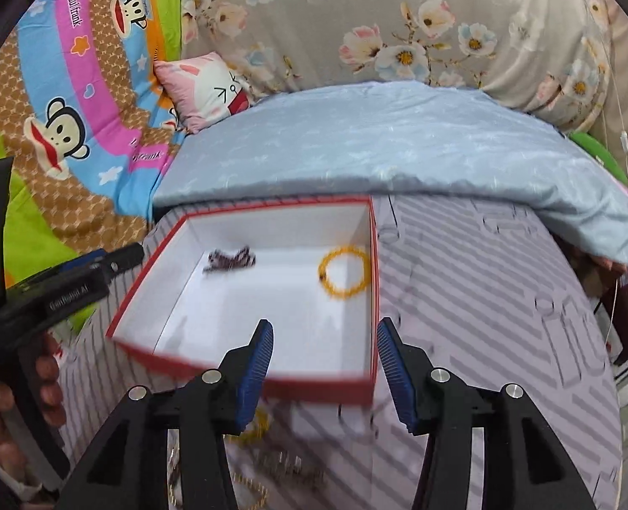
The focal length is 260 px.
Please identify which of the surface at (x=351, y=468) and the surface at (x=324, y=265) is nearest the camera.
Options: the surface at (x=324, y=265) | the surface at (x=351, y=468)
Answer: the surface at (x=351, y=468)
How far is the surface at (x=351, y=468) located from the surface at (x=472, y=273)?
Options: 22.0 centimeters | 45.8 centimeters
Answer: 22.0 centimeters
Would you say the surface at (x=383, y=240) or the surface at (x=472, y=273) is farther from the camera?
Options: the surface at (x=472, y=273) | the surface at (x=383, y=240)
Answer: the surface at (x=383, y=240)
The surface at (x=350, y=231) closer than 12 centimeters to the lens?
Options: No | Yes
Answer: No
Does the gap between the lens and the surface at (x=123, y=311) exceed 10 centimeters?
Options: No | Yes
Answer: Yes
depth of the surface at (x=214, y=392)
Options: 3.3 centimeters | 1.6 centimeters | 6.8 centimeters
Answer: 6.8 centimeters
